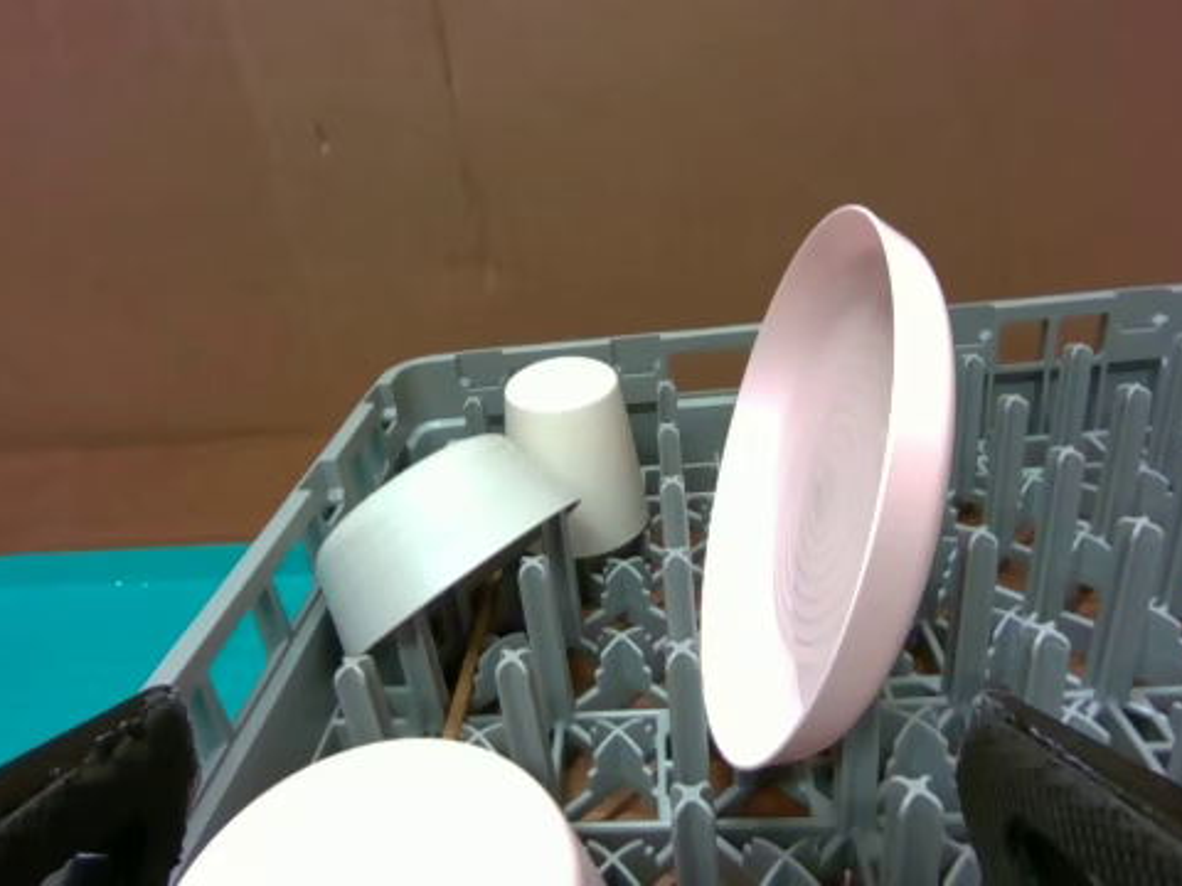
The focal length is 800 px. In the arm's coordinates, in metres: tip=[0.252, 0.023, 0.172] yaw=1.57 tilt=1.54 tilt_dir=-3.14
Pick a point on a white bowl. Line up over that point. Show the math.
White bowl: at (410, 825)
Going straight down, the gripper lands: below the image
Error right in the image ≈ -0.052 m
Error up in the image ≈ 0.063 m
Image right, in the arm's axes = (cos(yaw), sin(yaw)) = (cos(1.57), sin(1.57)) = (0.001, 1.000)
Image up, in the arm's axes = (-sin(yaw), cos(yaw)) = (-1.000, 0.001)
Move = error right × image right + error up × image up = -0.052 × (0.001, 1.000) + 0.063 × (-1.000, 0.001) = (-0.063, -0.052) m
Goal = tip + move = (0.252, 0.023) + (-0.063, -0.052) = (0.189, -0.029) m
Distance to move = √((-0.063)² + (-0.052)²) = 0.082 m
Lined up before moving (within 0.02 m)? 0.082 ≥ 0.02, so no
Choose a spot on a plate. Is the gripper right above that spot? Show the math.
Plate: at (828, 493)
Going straight down, the gripper lands: below the image
Error right in the image ≈ 0.083 m
Error up in the image ≈ 0.188 m
Image right, in the arm's axes = (cos(yaw), sin(yaw)) = (cos(1.57), sin(1.57)) = (0.001, 1.000)
Image up, in the arm's axes = (-sin(yaw), cos(yaw)) = (-1.000, 0.001)
Move = error right × image right + error up × image up = 0.083 × (0.001, 1.000) + 0.188 × (-1.000, 0.001) = (-0.188, 0.083) m
Goal = tip + move = (0.252, 0.023) + (-0.188, 0.083) = (0.064, 0.106) m
Distance to move = √((-0.188)² + 0.083²) = 0.206 m
Lined up (within 0.02 m)? 0.206 ≥ 0.02, so no
